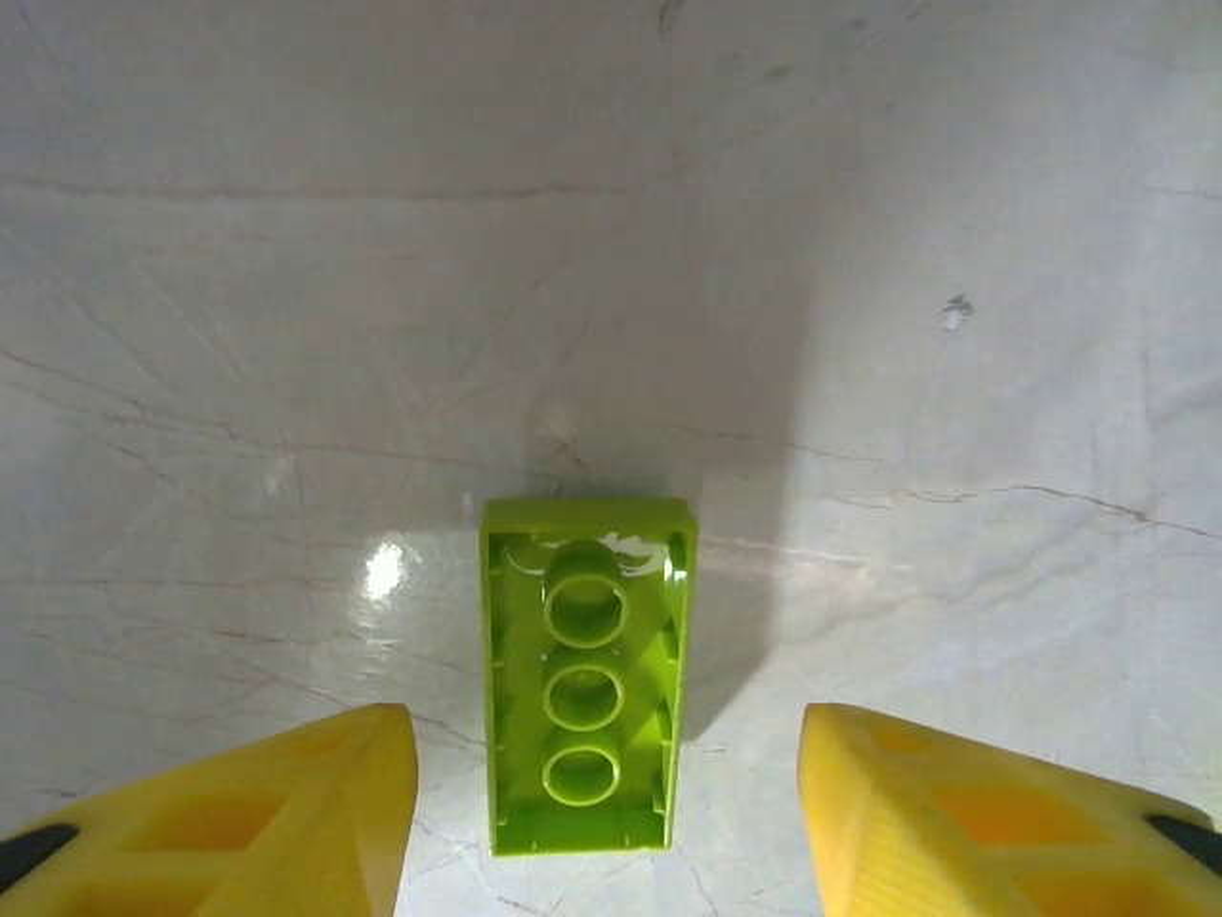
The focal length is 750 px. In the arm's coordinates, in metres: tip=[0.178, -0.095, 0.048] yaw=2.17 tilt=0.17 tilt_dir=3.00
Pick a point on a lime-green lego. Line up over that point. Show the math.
Lime-green lego: pixel (587, 698)
Where the gripper would land: (587, 642)
Error right in the picture ≈ 0.000 m
Error up in the picture ≈ -0.012 m
Picture right, in the arm's axes = (cos(yaw), sin(yaw)) = (cos(2.17), sin(2.17)) = (-0.564, 0.826)
Picture up, in the arm's axes = (-sin(yaw), cos(yaw)) = (-0.826, -0.564)
Move = error right × picture right + error up × picture up = 0.000 × (-0.564, 0.826) + (-0.012) × (-0.826, -0.564) = (0.010, 0.007) m
New position = tip + move = (0.178, -0.095) + (0.010, 0.007) = (0.188, -0.088) m
Length of the move = √(0.010² + 0.007²) = 0.012 m
Lined up before moving (within 0.02 m)? 0.012 < 0.02, so yes
